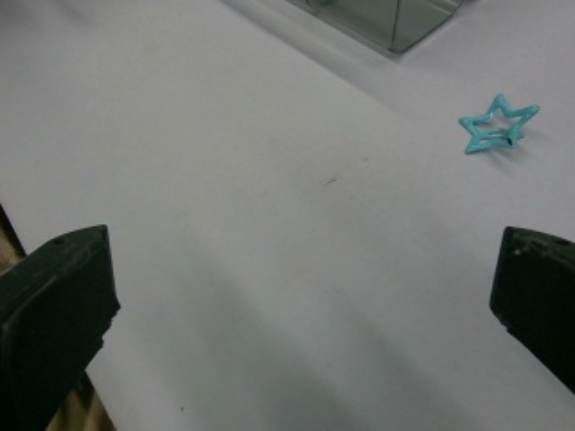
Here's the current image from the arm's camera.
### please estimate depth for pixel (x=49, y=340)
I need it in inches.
2.4

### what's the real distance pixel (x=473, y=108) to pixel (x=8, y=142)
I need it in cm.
24.0

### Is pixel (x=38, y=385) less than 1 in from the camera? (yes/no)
No

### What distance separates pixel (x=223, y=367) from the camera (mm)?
137

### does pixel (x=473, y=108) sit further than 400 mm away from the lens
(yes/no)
No

